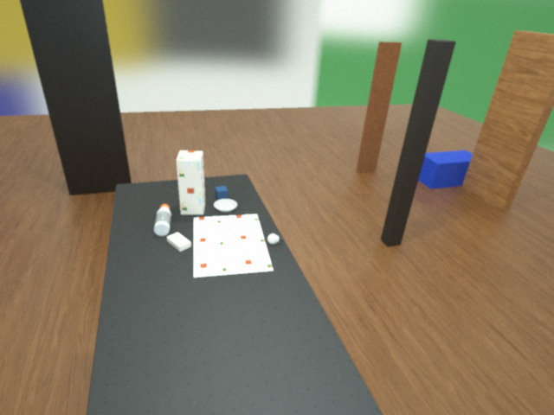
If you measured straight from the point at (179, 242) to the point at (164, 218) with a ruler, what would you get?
11 cm

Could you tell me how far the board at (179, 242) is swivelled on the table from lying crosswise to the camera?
44 deg

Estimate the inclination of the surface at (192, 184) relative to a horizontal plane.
90 deg

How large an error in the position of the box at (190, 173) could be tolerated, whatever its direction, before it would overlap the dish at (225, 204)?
3 cm

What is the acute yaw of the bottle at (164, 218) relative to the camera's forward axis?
12 deg

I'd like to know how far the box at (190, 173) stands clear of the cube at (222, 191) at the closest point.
5 cm

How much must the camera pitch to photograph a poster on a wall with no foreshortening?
30 deg

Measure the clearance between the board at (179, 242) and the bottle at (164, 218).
2 cm

